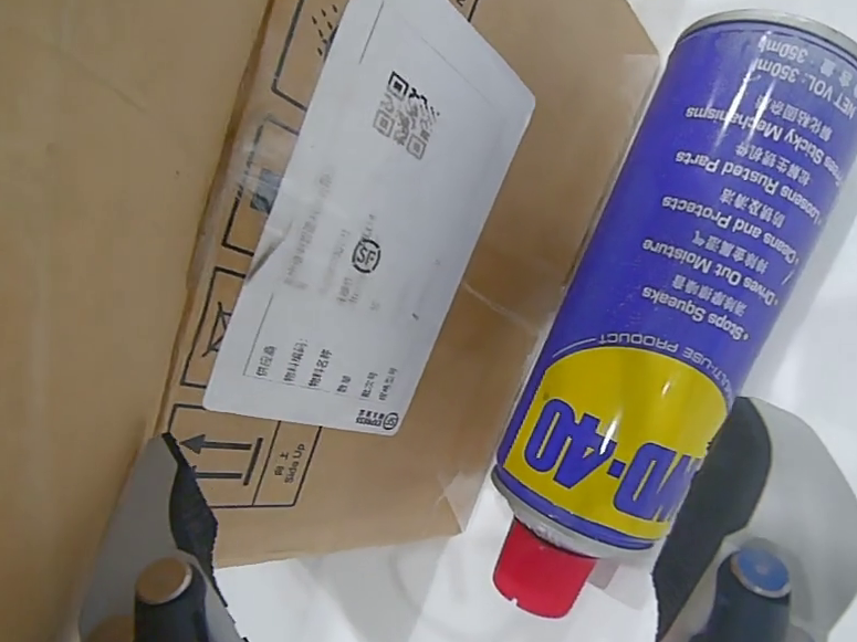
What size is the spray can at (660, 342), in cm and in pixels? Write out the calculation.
True span ≈ 20.7 cm
Opposite edges: (540, 614), (804, 21)
Apparent span = √((804 − 540)² + (614 − 21)²) = 649 px
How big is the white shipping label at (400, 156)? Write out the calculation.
True span ≈ 13.6 cm
Opposite edges: (296, 422), (458, 11)
Apparent span = √((458 − 296)² + (422 − 11)²) = 442 px
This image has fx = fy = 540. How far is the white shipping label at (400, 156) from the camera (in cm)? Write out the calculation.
Distance from the camera = focal length × true span / apparent span = 540 × 13.6 / 442 = 16.6 cm
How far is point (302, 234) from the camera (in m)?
0.15
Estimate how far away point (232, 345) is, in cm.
14.8
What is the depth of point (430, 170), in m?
0.17
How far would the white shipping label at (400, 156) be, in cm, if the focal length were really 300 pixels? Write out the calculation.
Distance from the camera = focal length × true span / apparent span = 300 × 13.6 / 442 = 9.2 cm
